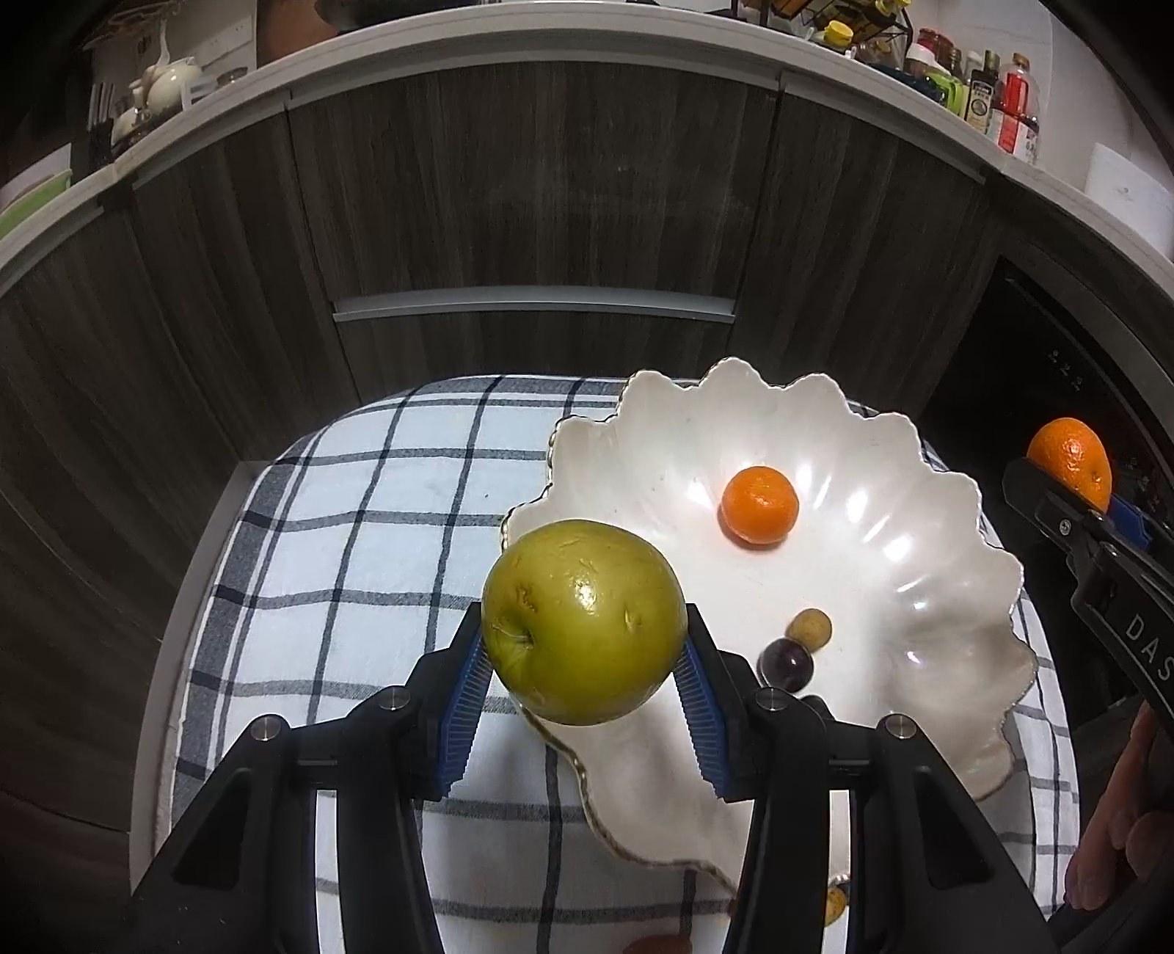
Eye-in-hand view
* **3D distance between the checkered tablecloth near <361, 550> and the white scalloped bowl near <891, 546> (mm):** 326
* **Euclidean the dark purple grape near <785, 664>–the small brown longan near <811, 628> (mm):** 27
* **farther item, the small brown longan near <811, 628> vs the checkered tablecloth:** checkered tablecloth
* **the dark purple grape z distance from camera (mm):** 184
